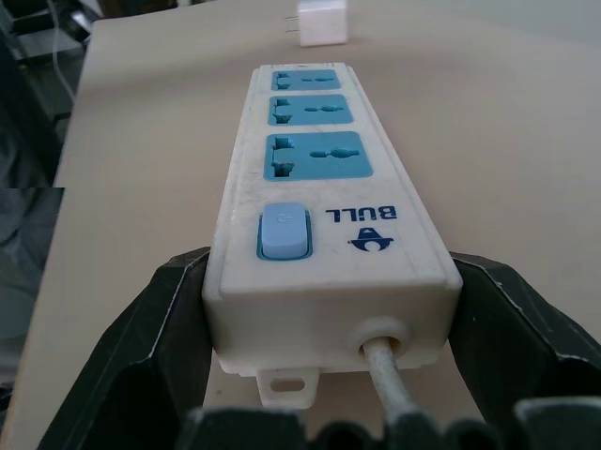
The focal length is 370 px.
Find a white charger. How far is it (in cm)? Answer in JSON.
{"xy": [321, 22], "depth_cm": 33.8}
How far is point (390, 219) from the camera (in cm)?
9.2
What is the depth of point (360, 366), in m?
0.087
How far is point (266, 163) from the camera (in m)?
0.117
